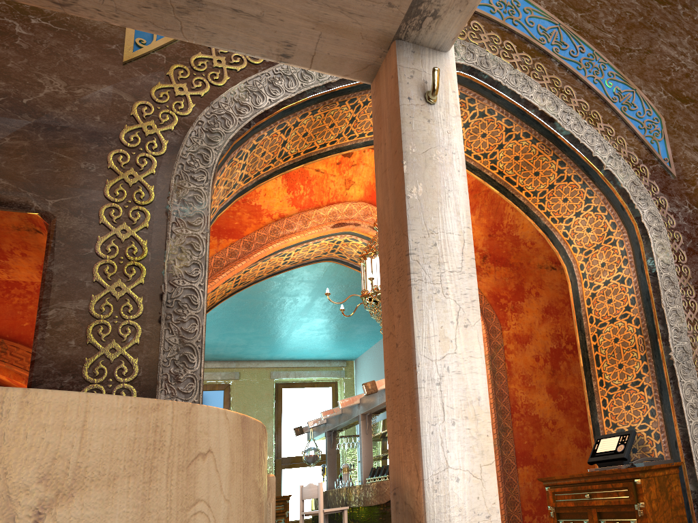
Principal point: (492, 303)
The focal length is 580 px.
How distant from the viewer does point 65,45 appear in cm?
343

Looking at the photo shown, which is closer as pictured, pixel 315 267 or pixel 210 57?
pixel 210 57

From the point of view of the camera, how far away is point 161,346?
310 cm

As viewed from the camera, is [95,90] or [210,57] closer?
[95,90]

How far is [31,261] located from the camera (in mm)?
3639

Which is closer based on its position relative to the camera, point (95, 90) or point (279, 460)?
point (95, 90)

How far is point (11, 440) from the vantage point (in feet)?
1.21

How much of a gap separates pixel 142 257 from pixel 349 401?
6.40m

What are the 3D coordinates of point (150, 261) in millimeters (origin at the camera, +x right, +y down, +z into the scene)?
(-1923, -238, 3290)

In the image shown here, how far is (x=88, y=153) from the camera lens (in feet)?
10.9

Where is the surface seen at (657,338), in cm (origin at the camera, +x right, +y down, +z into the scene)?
(148, 31, 510)

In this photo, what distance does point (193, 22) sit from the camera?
5.61 ft

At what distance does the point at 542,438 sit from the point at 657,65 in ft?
15.9

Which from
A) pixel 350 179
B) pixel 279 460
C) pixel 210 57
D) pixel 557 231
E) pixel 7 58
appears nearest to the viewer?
pixel 7 58

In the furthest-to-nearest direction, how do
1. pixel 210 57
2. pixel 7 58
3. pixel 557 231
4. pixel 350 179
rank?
pixel 350 179, pixel 557 231, pixel 210 57, pixel 7 58

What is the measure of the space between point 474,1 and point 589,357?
4520 millimetres

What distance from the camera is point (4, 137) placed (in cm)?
313

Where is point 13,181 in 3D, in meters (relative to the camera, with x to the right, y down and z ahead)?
(-2.54, -0.65, 3.09)

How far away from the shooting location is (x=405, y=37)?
6.12ft

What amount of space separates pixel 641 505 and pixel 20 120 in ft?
15.8

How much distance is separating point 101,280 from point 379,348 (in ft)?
33.9

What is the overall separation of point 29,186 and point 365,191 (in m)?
4.52

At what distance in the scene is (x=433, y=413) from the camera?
154 centimetres
